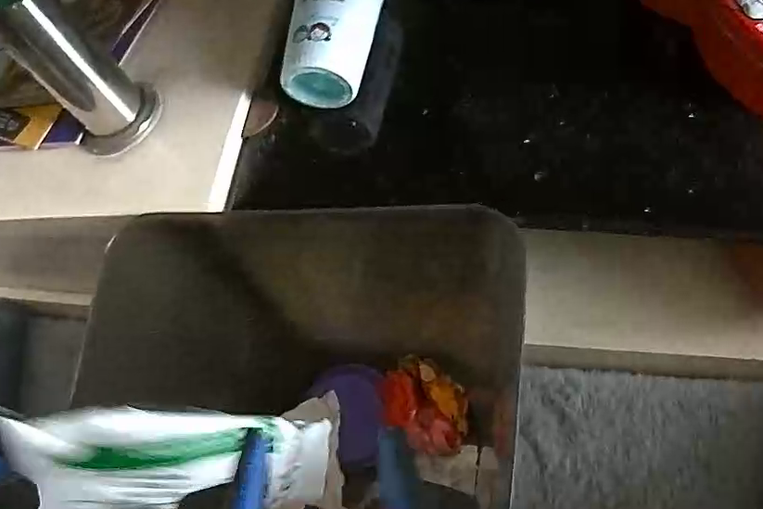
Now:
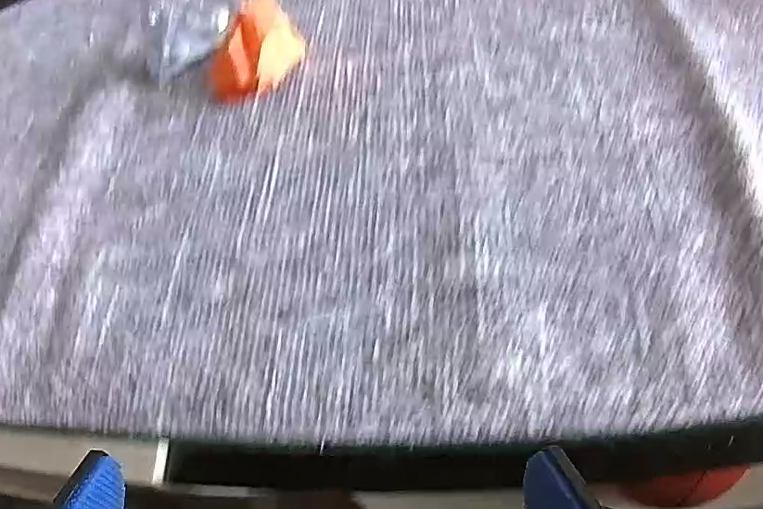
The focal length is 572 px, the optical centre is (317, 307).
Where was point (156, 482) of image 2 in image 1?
[213, 211]
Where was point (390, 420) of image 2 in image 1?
out of view
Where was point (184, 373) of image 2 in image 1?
out of view
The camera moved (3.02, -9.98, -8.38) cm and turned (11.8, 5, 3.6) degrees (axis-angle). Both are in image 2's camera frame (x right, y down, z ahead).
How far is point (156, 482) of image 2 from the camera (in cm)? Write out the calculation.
Match in image 1: (213, 211)
Lens distortion: too large to triangulate
Depth ~ 34.8 cm
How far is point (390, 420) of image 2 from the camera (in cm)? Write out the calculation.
Match in image 1: out of view, so can't triangulate
Depth ~ 15.9 cm
